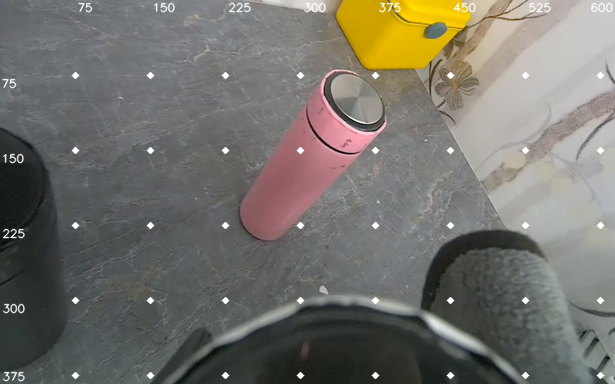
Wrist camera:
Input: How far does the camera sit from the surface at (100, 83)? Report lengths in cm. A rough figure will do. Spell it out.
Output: Forty-four centimetres.
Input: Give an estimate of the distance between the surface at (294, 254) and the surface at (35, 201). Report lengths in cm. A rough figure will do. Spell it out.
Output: Thirty-two centimetres.
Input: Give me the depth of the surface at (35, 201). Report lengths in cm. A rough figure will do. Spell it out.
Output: Sixteen centimetres.
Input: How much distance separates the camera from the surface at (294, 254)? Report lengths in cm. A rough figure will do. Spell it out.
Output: Forty-six centimetres.
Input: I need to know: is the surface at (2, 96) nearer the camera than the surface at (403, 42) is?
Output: Yes.
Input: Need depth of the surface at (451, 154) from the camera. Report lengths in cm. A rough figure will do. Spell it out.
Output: Seventy-one centimetres.
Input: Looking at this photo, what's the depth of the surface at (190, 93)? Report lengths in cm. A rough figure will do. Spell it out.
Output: Forty-nine centimetres.
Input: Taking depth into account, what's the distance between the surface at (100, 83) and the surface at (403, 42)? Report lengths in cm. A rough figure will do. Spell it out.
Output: Fifty centimetres.
